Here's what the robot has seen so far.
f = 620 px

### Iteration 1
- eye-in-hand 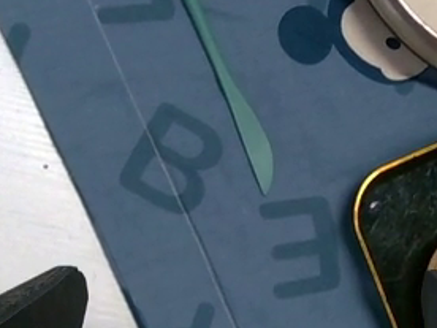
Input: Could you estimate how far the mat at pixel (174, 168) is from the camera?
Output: 35.5 centimeters.
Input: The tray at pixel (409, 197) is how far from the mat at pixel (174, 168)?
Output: ~14.3 centimeters

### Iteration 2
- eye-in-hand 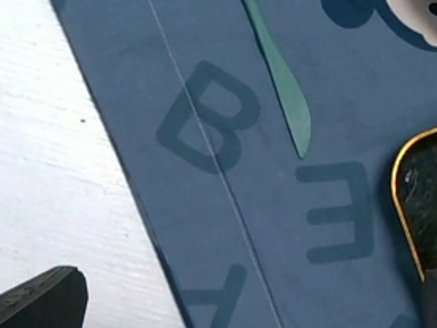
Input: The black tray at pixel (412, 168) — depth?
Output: Around 36.2 centimeters.
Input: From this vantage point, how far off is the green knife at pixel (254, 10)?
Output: The depth is 35.9 centimeters.
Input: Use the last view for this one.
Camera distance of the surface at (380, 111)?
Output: Maybe 36.3 centimeters.
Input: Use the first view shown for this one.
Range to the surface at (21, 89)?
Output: Depth: 34.9 centimeters.
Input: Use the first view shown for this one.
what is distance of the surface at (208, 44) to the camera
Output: Around 36.5 centimeters.
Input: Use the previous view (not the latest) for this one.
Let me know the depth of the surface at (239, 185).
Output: About 35.9 centimeters.
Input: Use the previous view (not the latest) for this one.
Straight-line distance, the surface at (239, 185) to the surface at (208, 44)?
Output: It's about 8.3 centimeters.
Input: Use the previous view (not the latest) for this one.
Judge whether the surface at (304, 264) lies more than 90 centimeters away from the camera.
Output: nope
